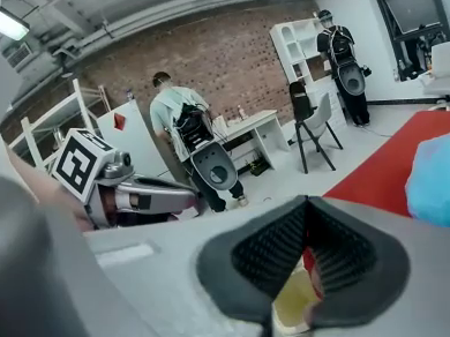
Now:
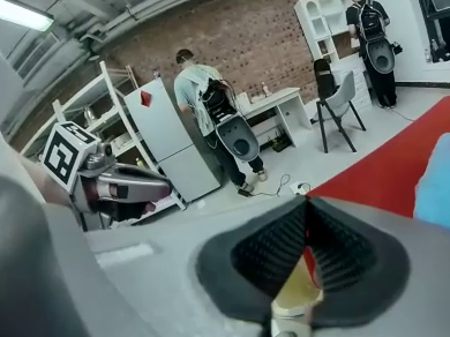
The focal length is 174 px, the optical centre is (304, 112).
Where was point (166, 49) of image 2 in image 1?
[141, 70]
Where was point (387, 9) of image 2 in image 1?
[355, 35]
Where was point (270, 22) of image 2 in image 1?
[246, 46]
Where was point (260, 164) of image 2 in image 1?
[240, 189]
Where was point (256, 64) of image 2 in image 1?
[232, 87]
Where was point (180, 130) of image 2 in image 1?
[155, 157]
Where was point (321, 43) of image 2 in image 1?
[296, 66]
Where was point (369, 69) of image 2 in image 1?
[342, 91]
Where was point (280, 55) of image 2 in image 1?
[256, 79]
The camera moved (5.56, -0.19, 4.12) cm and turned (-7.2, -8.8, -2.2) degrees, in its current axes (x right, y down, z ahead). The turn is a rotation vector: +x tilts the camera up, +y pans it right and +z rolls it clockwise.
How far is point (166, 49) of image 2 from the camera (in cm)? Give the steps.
Match in image 1: (141, 70)
Lens distortion: too large to triangulate
Depth ≈ 202.7 cm
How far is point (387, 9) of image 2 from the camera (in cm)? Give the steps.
Match in image 1: (355, 35)
Lens distortion: too large to triangulate
Depth ≈ 248.6 cm
